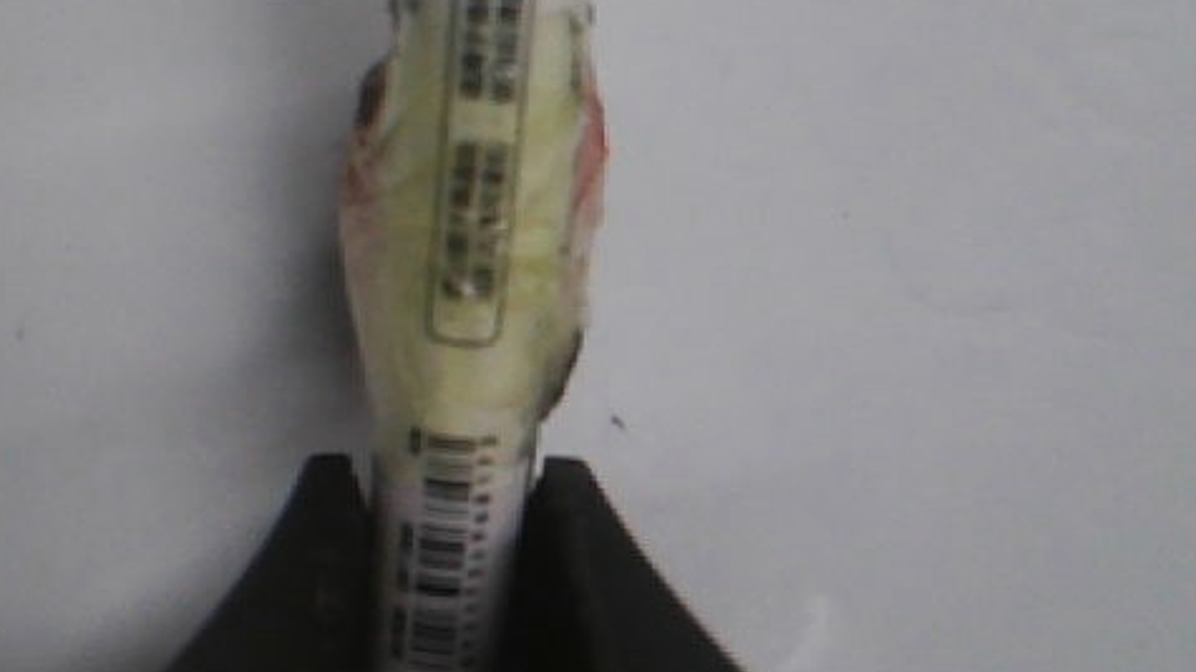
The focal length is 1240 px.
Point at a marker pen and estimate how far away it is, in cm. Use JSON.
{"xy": [482, 147], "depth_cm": 8.7}
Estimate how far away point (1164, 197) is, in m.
0.158
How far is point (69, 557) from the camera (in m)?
0.138
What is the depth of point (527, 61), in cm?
8.5
